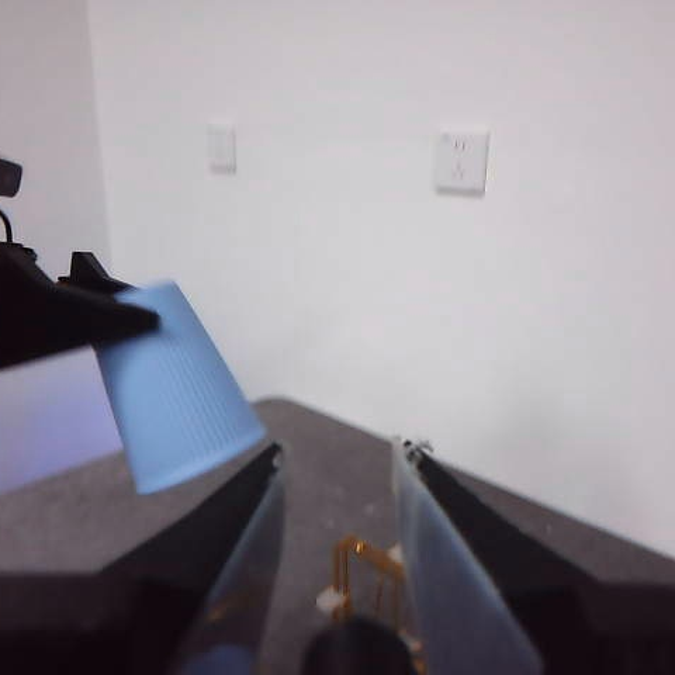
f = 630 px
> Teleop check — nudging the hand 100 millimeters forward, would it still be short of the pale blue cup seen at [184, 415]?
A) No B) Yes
B
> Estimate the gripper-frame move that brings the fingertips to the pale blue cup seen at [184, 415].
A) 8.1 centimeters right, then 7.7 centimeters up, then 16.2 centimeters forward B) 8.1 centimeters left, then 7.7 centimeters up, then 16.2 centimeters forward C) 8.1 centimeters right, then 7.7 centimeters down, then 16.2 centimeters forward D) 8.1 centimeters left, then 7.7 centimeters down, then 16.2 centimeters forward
D
